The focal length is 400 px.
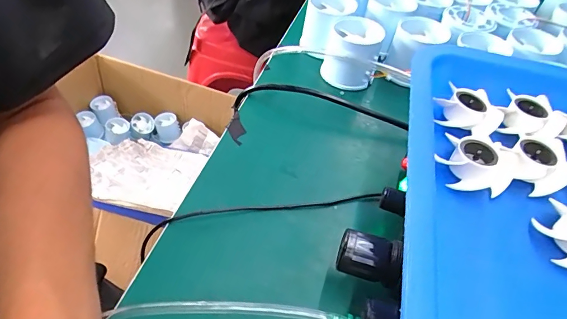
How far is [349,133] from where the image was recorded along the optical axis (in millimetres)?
372

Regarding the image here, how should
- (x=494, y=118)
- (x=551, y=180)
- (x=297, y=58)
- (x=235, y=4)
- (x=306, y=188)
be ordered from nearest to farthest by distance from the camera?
(x=551, y=180) < (x=494, y=118) < (x=306, y=188) < (x=297, y=58) < (x=235, y=4)

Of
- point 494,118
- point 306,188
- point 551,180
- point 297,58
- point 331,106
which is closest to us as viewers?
point 551,180

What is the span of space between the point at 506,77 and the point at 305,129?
163 mm

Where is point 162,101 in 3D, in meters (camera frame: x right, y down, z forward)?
(-0.292, -0.139, 0.960)

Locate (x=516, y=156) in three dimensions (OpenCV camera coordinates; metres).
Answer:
(0.139, -0.002, 0.240)

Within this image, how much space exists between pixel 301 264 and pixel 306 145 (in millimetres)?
117

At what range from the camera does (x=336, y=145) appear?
35.5 centimetres

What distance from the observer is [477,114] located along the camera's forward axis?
10.34 inches

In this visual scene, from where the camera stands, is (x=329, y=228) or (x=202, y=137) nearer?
(x=329, y=228)

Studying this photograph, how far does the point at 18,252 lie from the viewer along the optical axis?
20.9 centimetres

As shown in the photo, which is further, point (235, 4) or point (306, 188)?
point (235, 4)

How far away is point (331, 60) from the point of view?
0.397m

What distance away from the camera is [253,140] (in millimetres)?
345

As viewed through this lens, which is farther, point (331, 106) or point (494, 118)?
point (331, 106)

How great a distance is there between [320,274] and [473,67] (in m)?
0.184

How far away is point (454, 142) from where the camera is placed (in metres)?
0.248

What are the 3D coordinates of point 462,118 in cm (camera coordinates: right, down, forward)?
(11.8, -2.7, 26.6)

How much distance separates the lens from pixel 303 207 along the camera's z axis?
11.78 inches

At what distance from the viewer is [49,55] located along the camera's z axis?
9.98 inches

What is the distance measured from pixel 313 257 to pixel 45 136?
200 mm

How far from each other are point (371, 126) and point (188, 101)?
25.26 inches

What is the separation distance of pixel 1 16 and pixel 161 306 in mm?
181
